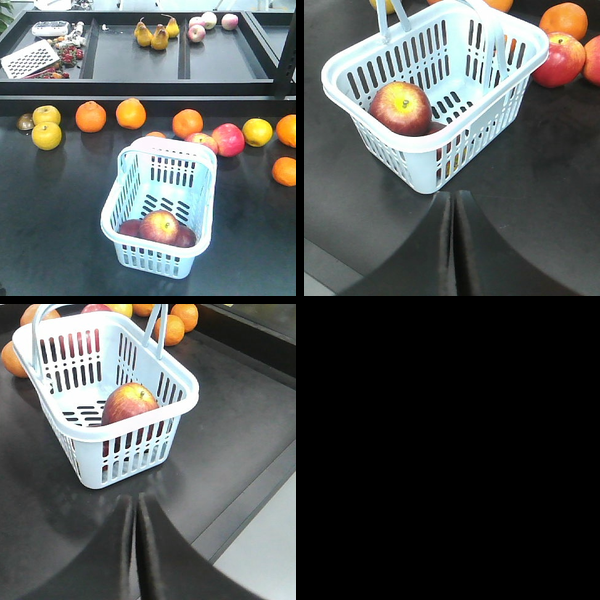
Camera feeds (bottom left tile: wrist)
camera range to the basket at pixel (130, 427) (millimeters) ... 360
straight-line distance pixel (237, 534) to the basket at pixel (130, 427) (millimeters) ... 192
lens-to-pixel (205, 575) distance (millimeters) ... 68
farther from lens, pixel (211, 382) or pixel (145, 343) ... pixel (211, 382)
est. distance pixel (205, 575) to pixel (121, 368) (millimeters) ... 530
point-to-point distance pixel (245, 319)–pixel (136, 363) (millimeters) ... 396
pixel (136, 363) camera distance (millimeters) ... 510
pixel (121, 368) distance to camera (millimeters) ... 562
